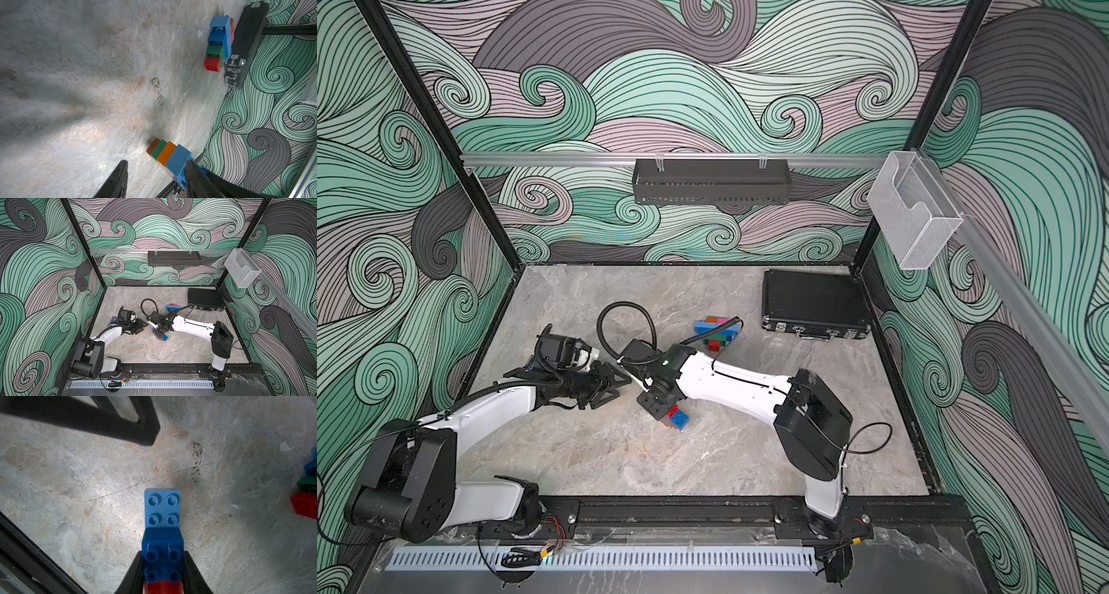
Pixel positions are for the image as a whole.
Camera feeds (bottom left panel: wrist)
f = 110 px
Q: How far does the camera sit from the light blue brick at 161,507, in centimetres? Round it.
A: 9 centimetres
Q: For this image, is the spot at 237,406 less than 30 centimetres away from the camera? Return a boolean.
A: true
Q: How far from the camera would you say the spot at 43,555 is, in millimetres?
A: 179 millimetres
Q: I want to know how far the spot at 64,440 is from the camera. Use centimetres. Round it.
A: 16 centimetres
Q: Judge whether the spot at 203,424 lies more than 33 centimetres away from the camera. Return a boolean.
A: false
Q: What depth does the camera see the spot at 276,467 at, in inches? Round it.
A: 7 inches
